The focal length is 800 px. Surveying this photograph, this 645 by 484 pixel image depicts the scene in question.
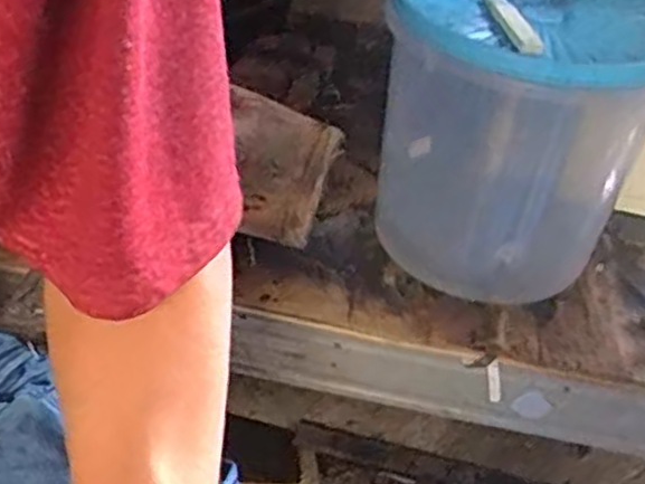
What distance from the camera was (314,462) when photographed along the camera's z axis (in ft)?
4.372

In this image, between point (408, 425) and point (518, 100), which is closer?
point (518, 100)

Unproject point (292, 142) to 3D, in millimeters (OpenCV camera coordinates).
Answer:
(-23, -77, 625)

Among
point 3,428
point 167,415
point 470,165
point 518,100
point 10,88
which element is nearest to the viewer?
point 10,88

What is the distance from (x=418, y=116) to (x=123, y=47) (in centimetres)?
32.4

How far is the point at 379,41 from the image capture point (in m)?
0.952

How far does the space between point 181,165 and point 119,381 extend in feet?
0.295

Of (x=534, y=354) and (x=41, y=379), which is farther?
(x=534, y=354)

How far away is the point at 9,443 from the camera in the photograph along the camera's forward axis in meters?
0.363

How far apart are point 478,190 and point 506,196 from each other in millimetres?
21

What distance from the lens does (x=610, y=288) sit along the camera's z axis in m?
0.603

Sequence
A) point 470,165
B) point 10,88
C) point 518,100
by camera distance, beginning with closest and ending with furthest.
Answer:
point 10,88 < point 518,100 < point 470,165

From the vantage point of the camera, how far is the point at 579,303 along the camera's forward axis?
590 mm

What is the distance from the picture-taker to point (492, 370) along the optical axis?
0.552 m

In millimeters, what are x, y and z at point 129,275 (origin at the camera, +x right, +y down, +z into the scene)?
(-71, 12, 296)

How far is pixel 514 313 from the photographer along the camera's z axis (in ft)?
1.865

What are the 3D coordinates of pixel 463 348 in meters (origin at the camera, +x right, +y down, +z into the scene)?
(0.095, 0.072, 0.545)

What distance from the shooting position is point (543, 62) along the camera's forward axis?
455 mm

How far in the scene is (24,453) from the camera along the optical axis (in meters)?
0.357

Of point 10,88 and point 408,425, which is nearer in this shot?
point 10,88

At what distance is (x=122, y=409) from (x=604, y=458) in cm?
120.4

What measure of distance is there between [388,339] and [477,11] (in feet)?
0.717

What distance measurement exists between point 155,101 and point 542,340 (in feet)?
1.210
